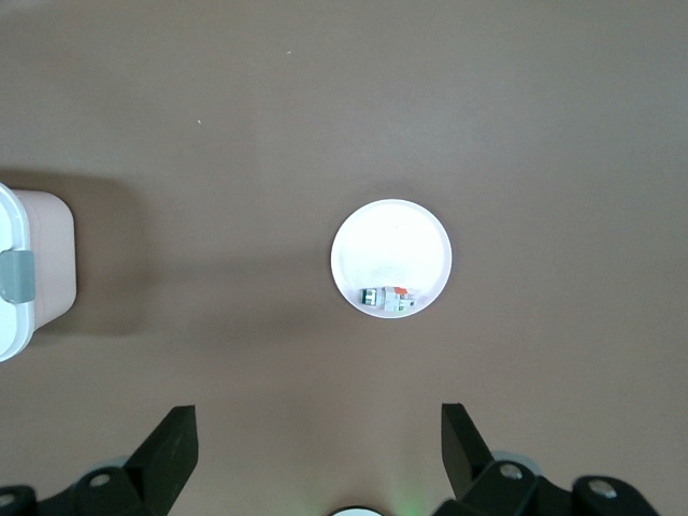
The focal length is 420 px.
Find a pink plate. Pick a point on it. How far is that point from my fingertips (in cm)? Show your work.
Where the fingertips would meet: at (318, 411), depth ≈ 16.4 cm
Pink plate: at (392, 253), depth ≈ 65.0 cm
Forward = object depth − fingertip depth = 65.0 − 16.4 = 48.6 cm
Right of the fingertips ≈ 8.3 cm
Down from the fingertips ≈ -7.0 cm
Straight-line distance = √(forward² + right² + down²) = √(48.6² + 8.3² + (-7.0)²) = 49.8 cm
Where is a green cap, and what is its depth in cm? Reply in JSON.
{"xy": [387, 298], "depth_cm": 62.8}
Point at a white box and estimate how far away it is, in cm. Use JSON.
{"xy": [32, 270], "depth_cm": 51.1}
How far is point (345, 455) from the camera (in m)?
0.710
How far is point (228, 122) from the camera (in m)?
0.621
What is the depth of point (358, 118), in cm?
62.0
